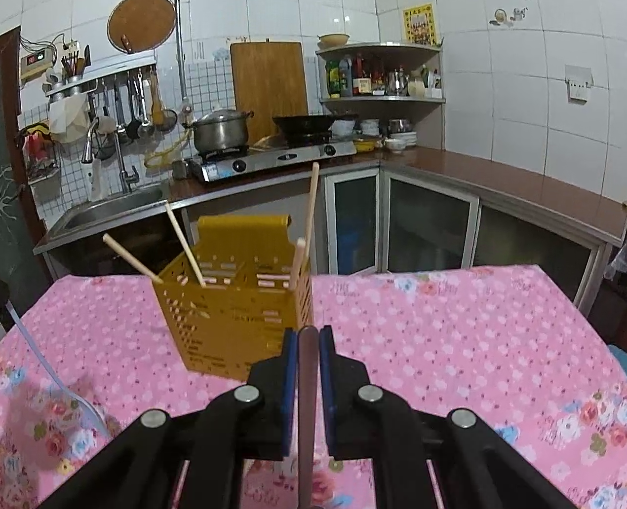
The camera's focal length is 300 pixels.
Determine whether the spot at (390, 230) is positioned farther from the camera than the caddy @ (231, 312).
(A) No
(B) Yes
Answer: (B) Yes
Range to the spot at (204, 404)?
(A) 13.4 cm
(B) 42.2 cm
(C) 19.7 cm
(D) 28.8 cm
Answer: (D) 28.8 cm
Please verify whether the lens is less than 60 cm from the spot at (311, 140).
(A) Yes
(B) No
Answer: (B) No
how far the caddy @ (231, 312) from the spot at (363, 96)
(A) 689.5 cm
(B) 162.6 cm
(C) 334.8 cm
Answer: (B) 162.6 cm
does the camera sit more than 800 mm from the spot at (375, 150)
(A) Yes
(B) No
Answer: (A) Yes
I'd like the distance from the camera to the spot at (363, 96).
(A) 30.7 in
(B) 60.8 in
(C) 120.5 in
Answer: (B) 60.8 in
